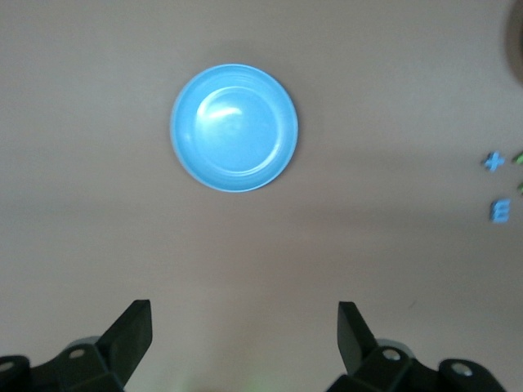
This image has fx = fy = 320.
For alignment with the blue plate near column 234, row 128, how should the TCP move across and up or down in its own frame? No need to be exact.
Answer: Left: 4 centimetres / up: 15 centimetres.
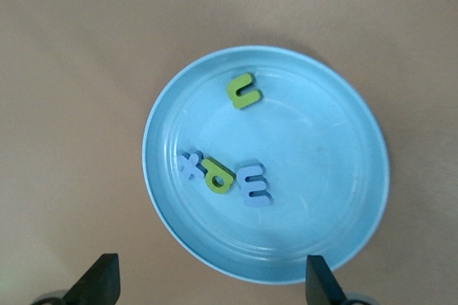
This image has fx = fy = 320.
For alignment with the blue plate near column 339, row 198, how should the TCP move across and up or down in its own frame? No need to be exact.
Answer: Right: 10 centimetres / up: 2 centimetres.
